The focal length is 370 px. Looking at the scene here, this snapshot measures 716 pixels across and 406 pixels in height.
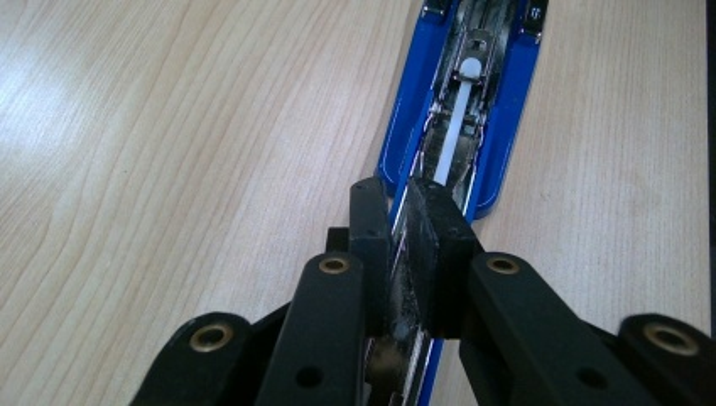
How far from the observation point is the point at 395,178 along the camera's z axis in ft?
0.460

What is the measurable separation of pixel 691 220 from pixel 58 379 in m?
0.246

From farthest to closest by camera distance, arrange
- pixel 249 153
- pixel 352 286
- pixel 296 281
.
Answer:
pixel 249 153 > pixel 296 281 > pixel 352 286

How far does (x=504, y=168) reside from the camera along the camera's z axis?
0.466ft

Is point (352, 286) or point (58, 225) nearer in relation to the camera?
point (352, 286)

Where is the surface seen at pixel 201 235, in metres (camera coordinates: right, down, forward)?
(-0.063, 0.013, 0.148)

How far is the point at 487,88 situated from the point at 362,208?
0.247 ft

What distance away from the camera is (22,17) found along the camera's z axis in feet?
0.633

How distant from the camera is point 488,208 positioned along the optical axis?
0.456 ft

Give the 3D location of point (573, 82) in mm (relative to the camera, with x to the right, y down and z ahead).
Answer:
(99, -56, 168)

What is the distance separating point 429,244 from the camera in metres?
0.080

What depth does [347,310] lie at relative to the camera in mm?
61

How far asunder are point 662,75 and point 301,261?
0.603 feet

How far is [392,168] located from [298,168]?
4.1 centimetres

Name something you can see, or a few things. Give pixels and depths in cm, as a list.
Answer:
- white pusher rod (453, 141): 12.4 cm

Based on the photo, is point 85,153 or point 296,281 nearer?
point 296,281

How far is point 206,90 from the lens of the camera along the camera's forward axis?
0.569 ft

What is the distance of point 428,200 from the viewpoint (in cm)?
9.1
